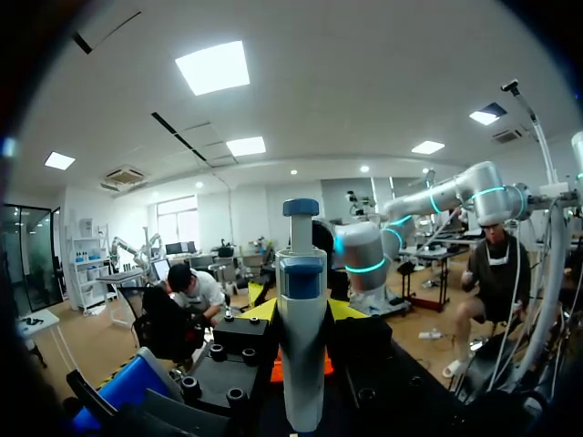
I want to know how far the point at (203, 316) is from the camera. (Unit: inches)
47.3 in

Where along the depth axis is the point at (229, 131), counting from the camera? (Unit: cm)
235.5 cm

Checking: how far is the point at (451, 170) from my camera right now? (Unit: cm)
443.2 cm

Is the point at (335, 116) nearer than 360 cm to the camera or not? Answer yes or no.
yes

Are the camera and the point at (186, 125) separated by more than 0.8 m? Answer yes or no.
yes

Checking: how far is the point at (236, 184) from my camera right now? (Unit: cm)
480.1 cm

